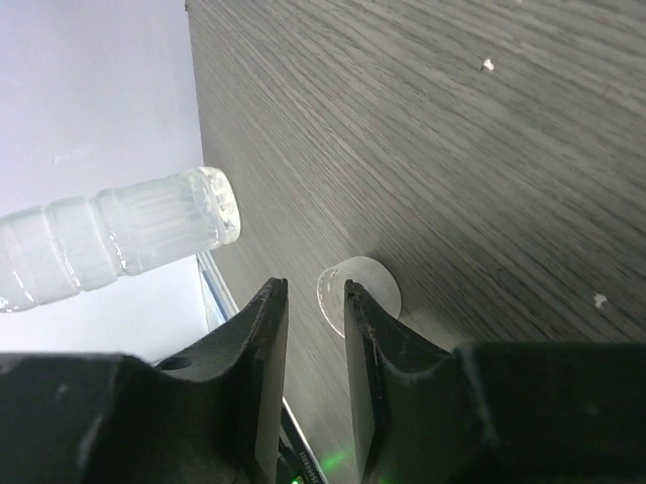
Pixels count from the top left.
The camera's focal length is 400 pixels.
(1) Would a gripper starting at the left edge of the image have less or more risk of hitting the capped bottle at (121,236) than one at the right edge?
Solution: More
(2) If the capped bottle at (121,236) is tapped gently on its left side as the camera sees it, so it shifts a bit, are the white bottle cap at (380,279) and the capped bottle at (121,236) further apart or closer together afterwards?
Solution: Closer together
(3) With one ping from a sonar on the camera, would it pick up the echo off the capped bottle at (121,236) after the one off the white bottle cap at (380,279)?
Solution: Yes
